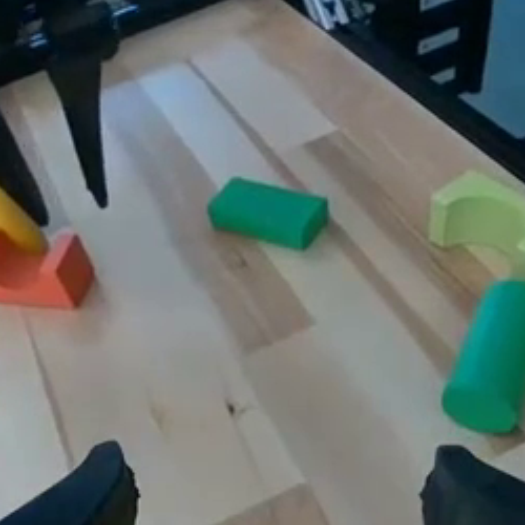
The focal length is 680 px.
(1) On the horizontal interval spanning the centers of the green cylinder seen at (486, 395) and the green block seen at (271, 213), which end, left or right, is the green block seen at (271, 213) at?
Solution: left
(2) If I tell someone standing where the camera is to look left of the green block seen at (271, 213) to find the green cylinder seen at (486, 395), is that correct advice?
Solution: no
